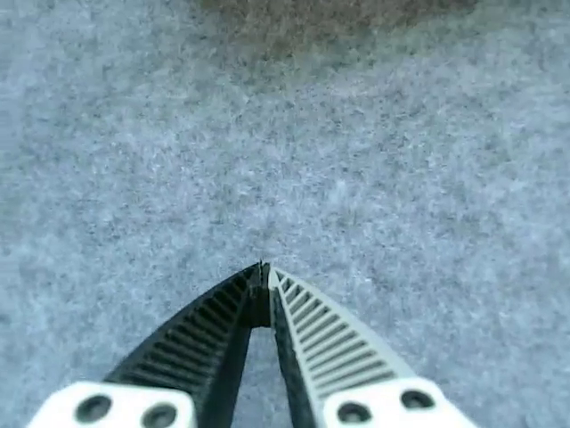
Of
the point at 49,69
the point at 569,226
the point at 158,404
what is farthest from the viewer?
the point at 49,69

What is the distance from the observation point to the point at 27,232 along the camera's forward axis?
137 millimetres

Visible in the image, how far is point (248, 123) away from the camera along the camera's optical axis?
13.0 cm

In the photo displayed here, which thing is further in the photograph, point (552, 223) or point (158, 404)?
point (552, 223)

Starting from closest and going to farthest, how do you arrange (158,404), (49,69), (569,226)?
1. (158,404)
2. (569,226)
3. (49,69)

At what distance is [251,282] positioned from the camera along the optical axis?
0.12 m

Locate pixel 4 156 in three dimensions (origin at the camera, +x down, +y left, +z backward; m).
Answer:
(-0.020, 0.097, -0.140)

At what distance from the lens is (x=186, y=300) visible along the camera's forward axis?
129 millimetres

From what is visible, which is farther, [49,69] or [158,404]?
[49,69]

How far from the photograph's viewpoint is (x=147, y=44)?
0.14 meters

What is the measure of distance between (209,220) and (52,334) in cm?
6.5

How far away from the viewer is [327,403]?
74mm

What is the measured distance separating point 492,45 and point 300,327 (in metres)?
0.10

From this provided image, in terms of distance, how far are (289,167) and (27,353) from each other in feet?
0.35

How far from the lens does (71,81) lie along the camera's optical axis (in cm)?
13.9

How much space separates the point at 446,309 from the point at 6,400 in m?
0.14

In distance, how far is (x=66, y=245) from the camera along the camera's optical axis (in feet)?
0.44

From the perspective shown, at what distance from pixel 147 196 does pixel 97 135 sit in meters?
0.03

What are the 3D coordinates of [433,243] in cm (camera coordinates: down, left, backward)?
(0.9, -4.5, -12.1)

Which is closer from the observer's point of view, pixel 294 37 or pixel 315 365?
pixel 315 365

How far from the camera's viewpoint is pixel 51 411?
0.07 m

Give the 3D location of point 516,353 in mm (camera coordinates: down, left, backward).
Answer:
(41, -67, -117)
